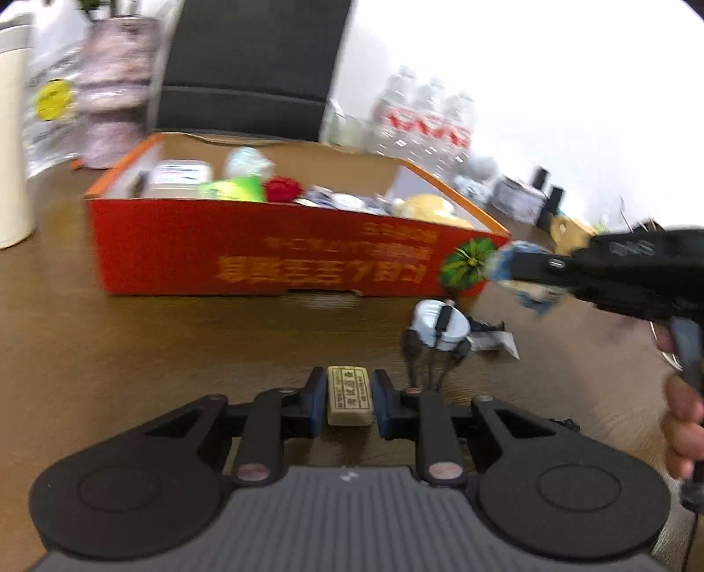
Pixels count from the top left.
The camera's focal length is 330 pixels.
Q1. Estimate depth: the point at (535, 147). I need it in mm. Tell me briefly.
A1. Its depth is about 634 millimetres.

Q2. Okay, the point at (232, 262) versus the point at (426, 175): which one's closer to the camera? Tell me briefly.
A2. the point at (232, 262)

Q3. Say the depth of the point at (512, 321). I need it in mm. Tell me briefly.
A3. Maybe 287 millimetres.

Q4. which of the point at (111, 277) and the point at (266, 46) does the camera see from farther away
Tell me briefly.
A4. The point at (266, 46) sits farther back.

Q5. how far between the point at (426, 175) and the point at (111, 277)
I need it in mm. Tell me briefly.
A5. Roughly 351 millimetres.

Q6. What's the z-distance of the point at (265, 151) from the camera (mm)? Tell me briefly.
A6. 356 millimetres, roughly.

